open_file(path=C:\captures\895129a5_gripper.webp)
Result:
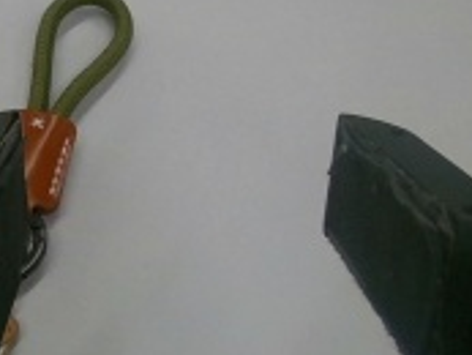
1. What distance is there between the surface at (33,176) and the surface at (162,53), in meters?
0.079 m
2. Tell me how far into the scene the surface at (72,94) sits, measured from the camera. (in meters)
0.199 m
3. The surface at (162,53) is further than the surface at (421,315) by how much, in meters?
0.143 m
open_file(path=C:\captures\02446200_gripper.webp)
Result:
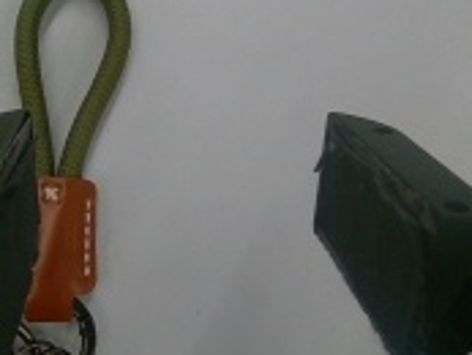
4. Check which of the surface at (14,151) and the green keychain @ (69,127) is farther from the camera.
the green keychain @ (69,127)
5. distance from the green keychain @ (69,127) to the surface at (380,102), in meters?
0.105 m
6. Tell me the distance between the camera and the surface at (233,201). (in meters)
0.190 m
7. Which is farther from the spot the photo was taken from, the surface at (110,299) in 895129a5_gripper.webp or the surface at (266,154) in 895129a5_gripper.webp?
the surface at (266,154) in 895129a5_gripper.webp
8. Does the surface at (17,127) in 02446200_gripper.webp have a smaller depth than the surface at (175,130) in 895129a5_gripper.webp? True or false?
true
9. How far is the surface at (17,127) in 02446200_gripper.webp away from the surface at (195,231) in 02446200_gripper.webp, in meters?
0.095 m
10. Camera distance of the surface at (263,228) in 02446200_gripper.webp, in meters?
0.192 m
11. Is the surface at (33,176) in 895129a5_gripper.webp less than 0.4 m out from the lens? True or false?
true
